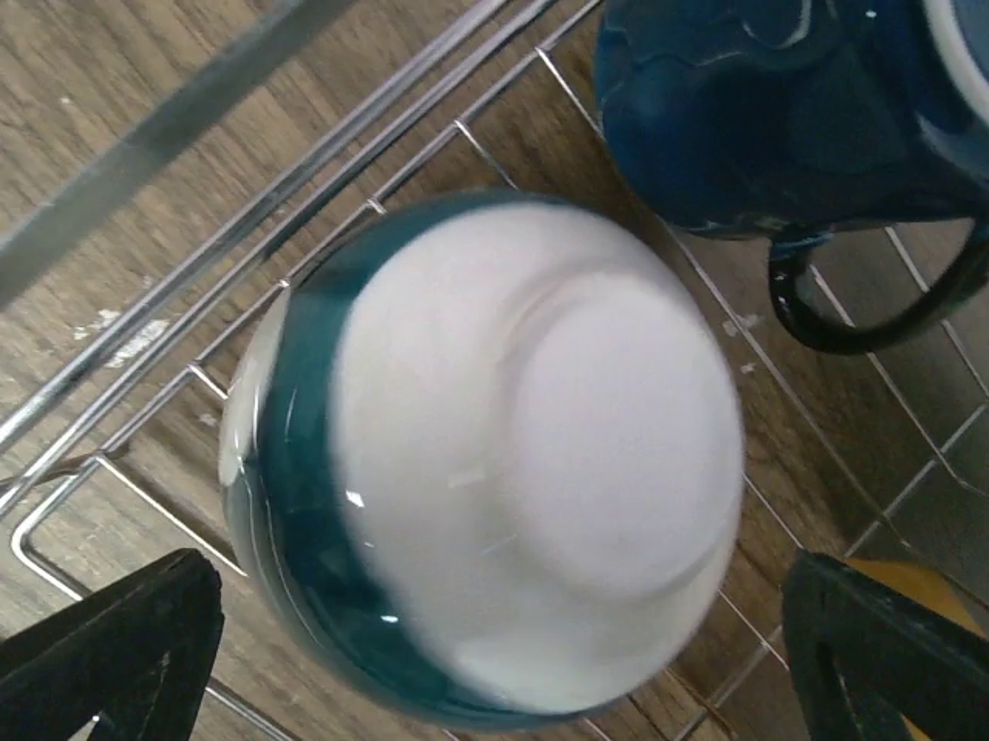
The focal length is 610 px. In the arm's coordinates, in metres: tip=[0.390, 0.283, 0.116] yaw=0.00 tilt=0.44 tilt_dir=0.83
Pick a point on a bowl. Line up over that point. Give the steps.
Bowl: at (482, 428)
Spot straight below the gripper: (501, 587)
Offset right in the picture ≈ -0.003 m
Offset up in the picture ≈ 0.025 m
Picture right, in the arm's axes = (cos(yaw), sin(yaw)) = (cos(0.00), sin(0.00)) = (1.000, 0.000)
Picture up, in the arm's axes = (-sin(yaw), cos(yaw)) = (0.000, 1.000)
Move = offset right × picture right + offset up × picture up = -0.003 × (1.000, 0.000) + 0.025 × (0.000, 1.000) = (-0.003, 0.025) m
Goal = tip + move = (0.390, 0.283) + (-0.003, 0.025) = (0.387, 0.308) m
Length of the move = √((-0.003)² + 0.025²) = 0.025 m
Lined up already (within 0.02 m)? 0.025 ≥ 0.02, so no
